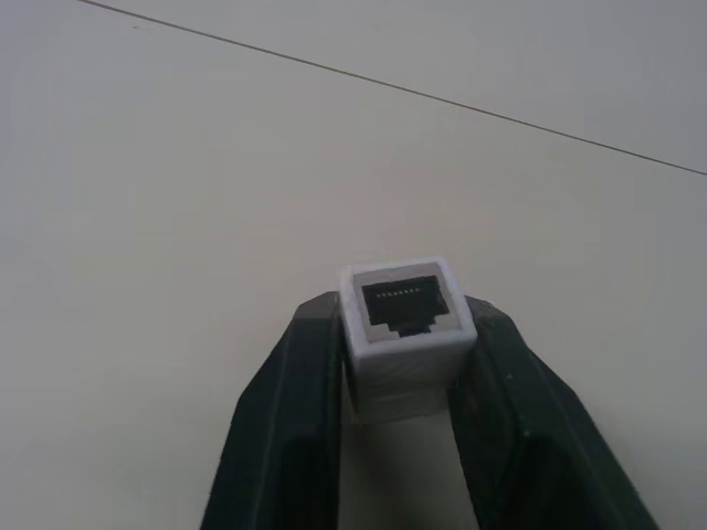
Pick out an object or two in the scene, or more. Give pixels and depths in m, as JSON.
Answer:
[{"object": "white coupler", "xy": [405, 319], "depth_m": 0.076}]

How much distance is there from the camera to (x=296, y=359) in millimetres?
66

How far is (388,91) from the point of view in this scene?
167 mm

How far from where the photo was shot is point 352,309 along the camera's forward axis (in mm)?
75

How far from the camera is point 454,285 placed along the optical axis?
0.077m

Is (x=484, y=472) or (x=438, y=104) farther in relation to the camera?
(x=438, y=104)

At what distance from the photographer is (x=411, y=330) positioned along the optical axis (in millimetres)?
73

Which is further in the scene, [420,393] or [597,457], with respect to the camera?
[420,393]

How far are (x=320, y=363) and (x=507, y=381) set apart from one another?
0.027 m

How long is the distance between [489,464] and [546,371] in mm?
16

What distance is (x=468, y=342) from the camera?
0.071 metres

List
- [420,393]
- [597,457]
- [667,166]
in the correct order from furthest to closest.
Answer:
[667,166] → [420,393] → [597,457]

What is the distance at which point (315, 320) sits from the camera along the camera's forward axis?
7.5 centimetres

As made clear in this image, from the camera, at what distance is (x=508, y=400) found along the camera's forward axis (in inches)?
2.39

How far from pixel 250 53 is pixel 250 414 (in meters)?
0.160

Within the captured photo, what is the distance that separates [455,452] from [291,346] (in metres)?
0.043

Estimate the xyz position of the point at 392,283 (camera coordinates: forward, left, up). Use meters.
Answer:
(0.078, -0.007, -0.003)

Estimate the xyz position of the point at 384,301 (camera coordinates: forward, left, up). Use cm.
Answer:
(7.7, -0.6, -0.6)
